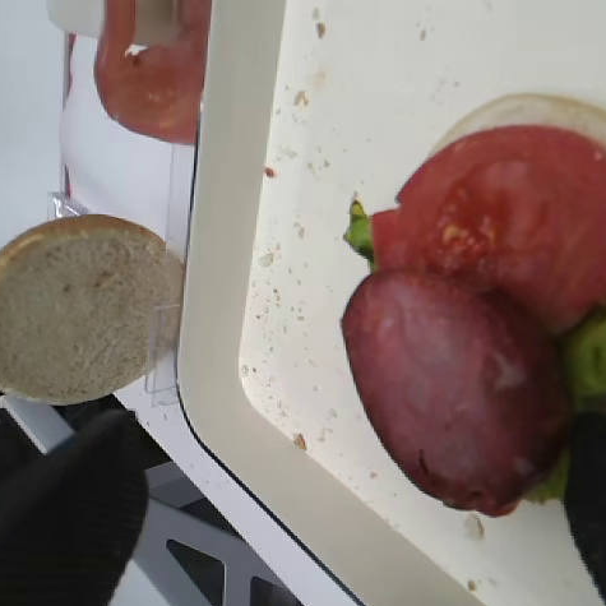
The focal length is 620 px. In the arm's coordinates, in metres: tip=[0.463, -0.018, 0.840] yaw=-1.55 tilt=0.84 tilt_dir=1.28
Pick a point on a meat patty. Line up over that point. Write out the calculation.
Meat patty: pixel (456, 391)
Where the gripper would land: (435, 427)
Error right in the picture ≈ 0.005 m
Error up in the picture ≈ 0.010 m
Picture right, in the arm's axes = (cos(yaw), sin(yaw)) = (cos(-1.55), sin(-1.55)) = (0.021, -1.000)
Picture up, in the arm's axes = (-sin(yaw), cos(yaw)) = (1.000, 0.021)
Move = error right × picture right + error up × picture up = 0.005 × (0.021, -1.000) + 0.010 × (1.000, 0.021) = (0.010, -0.005) m
New position = tip + move = (0.463, -0.018) + (0.010, -0.005) = (0.473, -0.023) m
Distance to move = √(0.010² + (-0.005)²) = 0.011 m
Lined up already (within 0.02 m)? 0.011 < 0.02, so yes
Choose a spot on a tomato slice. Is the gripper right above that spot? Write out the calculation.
Tomato slice: pixel (519, 216)
Where the gripper would land: (435, 427)
Error right in the picture ≈ 0.011 m
Error up in the picture ≈ 0.046 m
Picture right, in the arm's axes = (cos(yaw), sin(yaw)) = (cos(-1.55), sin(-1.55)) = (0.021, -1.000)
Picture up, in the arm's axes = (-sin(yaw), cos(yaw)) = (1.000, 0.021)
Move = error right × picture right + error up × picture up = 0.011 × (0.021, -1.000) + 0.046 × (1.000, 0.021) = (0.046, -0.010) m
New position = tip + move = (0.463, -0.018) + (0.046, -0.010) = (0.509, -0.028) m
Distance to move = √(0.046² + (-0.010)²) = 0.047 m
Lined up (within 0.02 m)? 0.047 ≥ 0.02, so no
